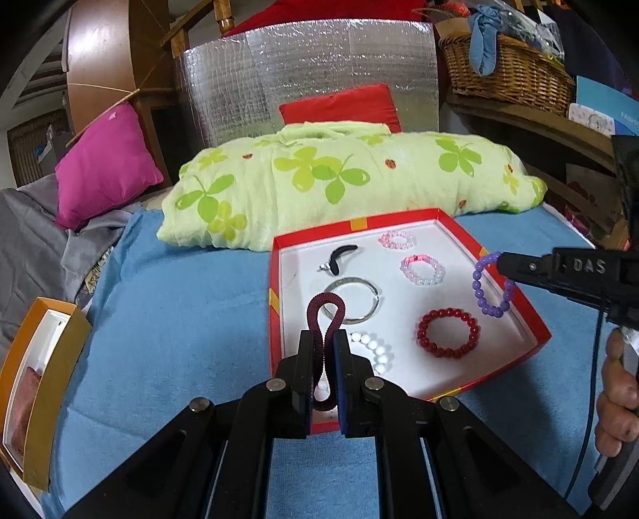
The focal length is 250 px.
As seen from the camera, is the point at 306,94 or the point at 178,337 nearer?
the point at 178,337

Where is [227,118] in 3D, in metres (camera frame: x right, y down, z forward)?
(-0.360, -0.611, 0.771)

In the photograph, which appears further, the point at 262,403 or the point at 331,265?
the point at 331,265

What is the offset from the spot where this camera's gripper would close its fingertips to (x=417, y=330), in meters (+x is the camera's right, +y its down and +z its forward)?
(0.097, 0.021, 0.095)

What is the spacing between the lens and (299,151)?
0.390 meters

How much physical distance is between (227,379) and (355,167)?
0.345 metres

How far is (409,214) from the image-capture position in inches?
13.97

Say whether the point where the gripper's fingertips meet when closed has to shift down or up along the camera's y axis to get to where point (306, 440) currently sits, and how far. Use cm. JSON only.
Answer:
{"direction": "down", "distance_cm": 10.0}

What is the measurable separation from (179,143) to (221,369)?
95.0 cm

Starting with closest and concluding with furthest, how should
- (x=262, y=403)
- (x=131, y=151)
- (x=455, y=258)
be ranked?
(x=262, y=403), (x=455, y=258), (x=131, y=151)

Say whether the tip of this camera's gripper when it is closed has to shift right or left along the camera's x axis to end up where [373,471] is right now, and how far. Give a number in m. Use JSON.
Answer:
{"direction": "right", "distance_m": 0.041}

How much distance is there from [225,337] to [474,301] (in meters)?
0.289

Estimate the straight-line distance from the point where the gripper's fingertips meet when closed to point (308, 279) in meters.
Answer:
0.179

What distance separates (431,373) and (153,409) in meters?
0.283

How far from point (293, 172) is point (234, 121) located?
26.32 inches

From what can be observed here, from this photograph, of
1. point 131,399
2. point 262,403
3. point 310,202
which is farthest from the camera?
point 310,202

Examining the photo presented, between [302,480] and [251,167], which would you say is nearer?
[302,480]

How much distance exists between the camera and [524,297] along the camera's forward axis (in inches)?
7.68

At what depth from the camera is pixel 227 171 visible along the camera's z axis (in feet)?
1.243

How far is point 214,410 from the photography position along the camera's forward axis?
6.8cm

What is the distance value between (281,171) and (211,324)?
25.8cm

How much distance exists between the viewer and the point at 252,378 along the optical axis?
0.217 metres

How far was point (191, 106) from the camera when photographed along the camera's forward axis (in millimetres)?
699

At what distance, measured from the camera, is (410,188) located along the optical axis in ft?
1.168

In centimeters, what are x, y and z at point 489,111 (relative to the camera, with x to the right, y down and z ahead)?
(56.0, -53.5, 52.1)

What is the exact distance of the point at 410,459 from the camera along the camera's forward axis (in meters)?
0.046

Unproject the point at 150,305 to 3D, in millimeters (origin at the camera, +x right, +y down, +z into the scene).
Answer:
(-269, 50, 321)
